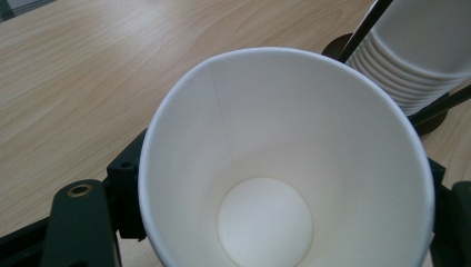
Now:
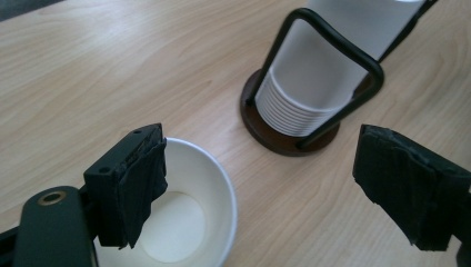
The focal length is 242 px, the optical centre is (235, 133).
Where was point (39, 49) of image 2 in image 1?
[86, 29]
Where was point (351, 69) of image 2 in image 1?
out of view
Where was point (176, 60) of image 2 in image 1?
[234, 34]
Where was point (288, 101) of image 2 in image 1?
[400, 66]
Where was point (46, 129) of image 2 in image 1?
[96, 114]
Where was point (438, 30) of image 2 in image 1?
out of view
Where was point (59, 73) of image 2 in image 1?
[107, 54]
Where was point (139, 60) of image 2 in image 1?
[193, 36]
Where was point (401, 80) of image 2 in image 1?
out of view
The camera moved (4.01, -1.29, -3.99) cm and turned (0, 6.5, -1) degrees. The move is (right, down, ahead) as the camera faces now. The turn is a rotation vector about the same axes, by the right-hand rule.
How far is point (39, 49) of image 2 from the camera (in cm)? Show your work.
Same point in image 1: (86, 29)
Lens distortion: small
Corrected for the turn = (86, 29) rotated by (0, -6.5, 1) degrees = (47, 17)
Disparity in y = 17 − 49 = -32 px
Pixels from centre = 17 − 133 = -116 px
Depth = (focal length × move down − pixels from centre × move ahead) ÷ disparity = (242 × (-1.29) − (-116) × (-3.99)) ÷ (-32) = (-312.18 − 462.84) ÷ (-32) = -775.02 ÷ (-32) = 24.2 cm
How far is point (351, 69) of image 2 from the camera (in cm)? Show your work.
Same point in image 1: out of view, so can't triangulate
Depth by eye ≈ 15.5 cm
